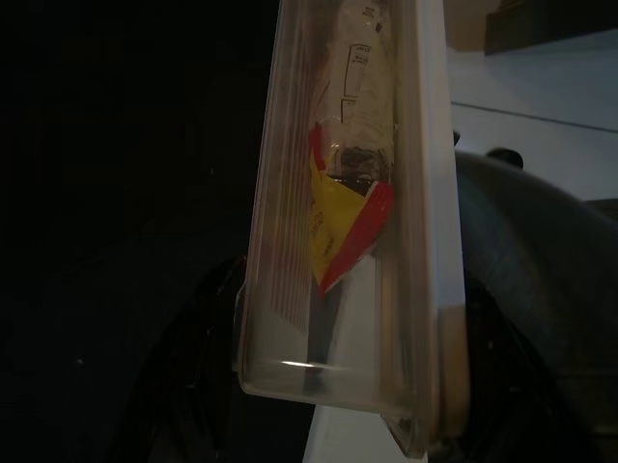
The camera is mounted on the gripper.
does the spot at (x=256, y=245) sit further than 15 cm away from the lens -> No
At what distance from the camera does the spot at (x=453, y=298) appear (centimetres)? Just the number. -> 8.8
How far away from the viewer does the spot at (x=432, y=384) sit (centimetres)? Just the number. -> 8.2
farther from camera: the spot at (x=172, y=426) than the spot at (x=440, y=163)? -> No
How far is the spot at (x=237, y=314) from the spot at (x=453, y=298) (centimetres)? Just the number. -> 5.2
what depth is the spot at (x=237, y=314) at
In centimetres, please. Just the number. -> 9.8
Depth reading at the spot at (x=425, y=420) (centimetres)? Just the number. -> 8.4
